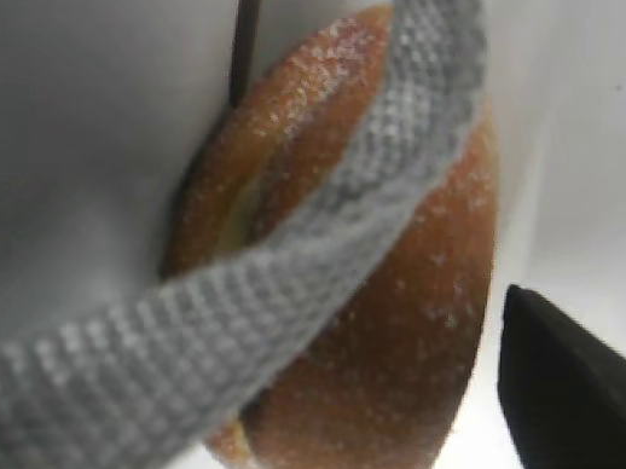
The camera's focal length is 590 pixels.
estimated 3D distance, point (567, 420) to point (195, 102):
9 cm
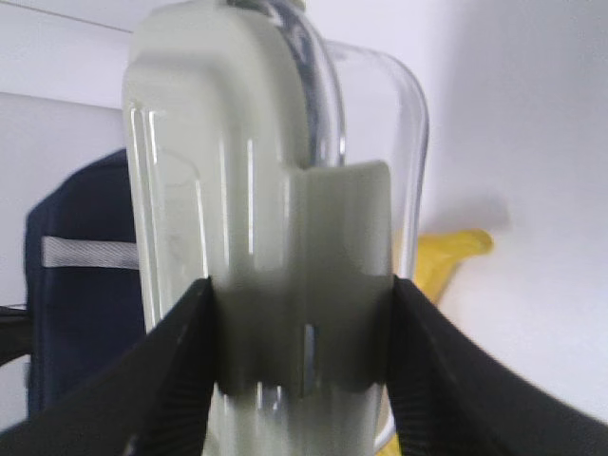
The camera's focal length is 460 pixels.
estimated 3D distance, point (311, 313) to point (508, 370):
4 cm
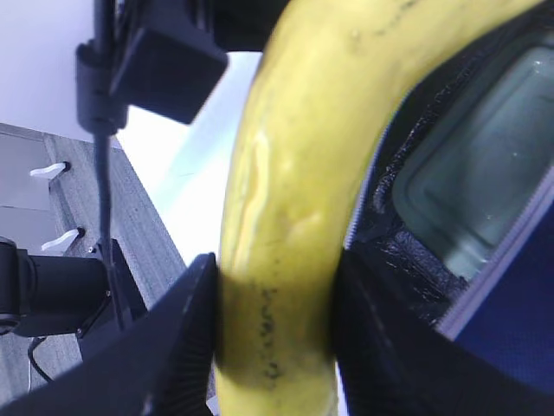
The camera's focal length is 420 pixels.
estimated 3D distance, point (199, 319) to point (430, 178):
23 cm
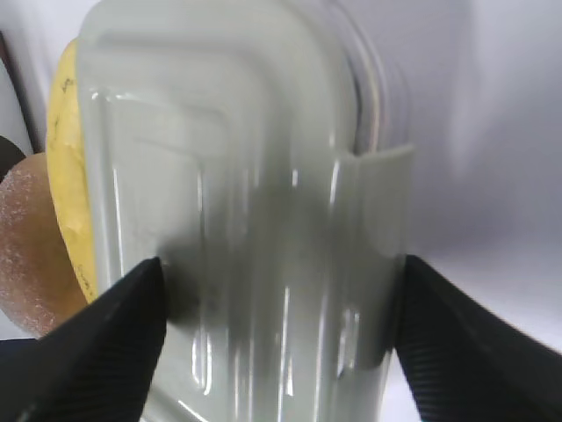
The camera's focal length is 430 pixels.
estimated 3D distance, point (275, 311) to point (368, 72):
7 cm
